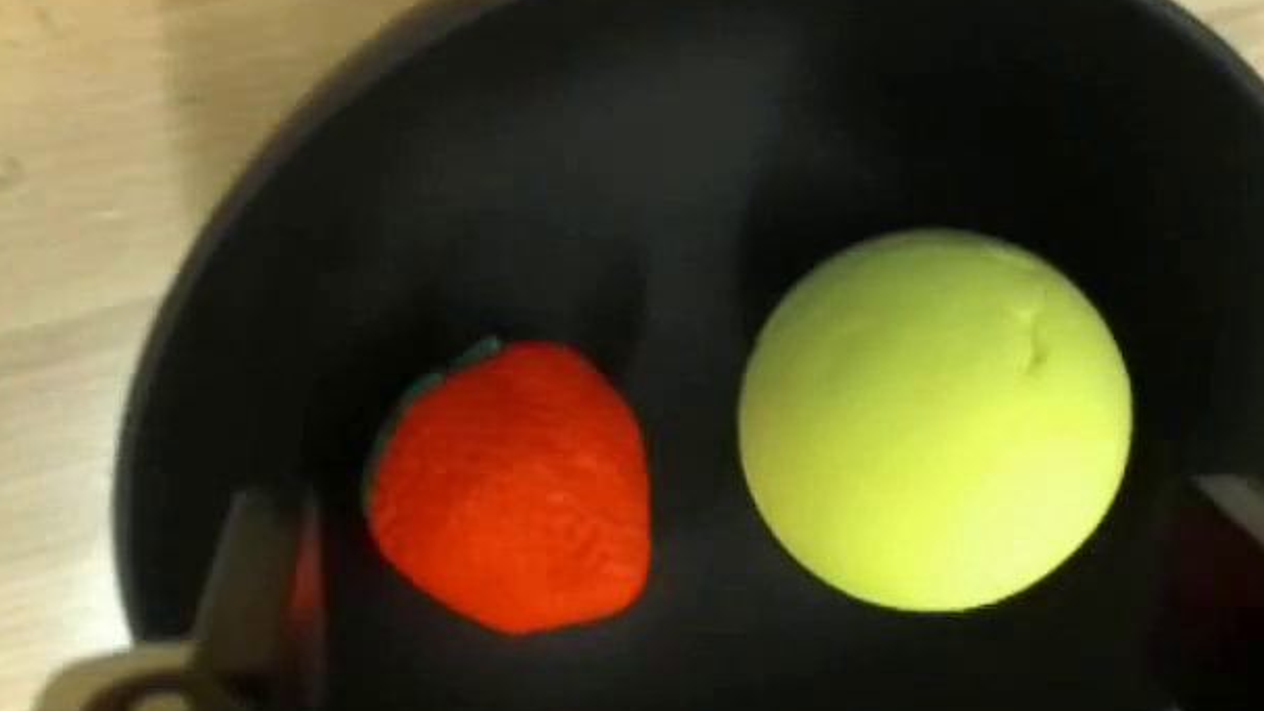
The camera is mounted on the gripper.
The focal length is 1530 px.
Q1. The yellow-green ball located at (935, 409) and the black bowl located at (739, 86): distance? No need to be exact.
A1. 61 mm.

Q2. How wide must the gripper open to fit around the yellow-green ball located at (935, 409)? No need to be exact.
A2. 56 mm.

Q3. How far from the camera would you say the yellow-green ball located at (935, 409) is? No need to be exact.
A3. 213 mm.

